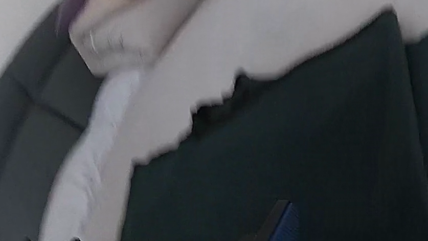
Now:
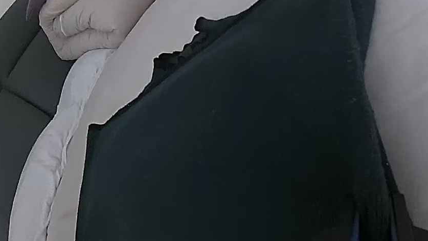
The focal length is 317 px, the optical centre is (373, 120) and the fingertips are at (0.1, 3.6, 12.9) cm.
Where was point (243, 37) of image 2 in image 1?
[289, 105]
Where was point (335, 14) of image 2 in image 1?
[394, 104]
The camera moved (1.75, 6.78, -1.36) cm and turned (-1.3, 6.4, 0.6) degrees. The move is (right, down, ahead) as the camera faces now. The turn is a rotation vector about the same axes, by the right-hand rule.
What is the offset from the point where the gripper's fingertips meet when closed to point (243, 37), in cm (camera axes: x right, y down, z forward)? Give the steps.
Match in image 1: (289, 105)
Lens distortion: too large to triangulate
Depth ≈ 23.1 cm
Right of the camera ≈ -10.3 cm
Down from the camera ≈ -6.6 cm
From the fingertips = (right, down, depth) − fingertips = (-10.3, -6.6, 23.1) − (0.1, 3.6, 12.9) = (-10.4, -10.2, 10.2) cm
Is that point where the fingertips would close? no
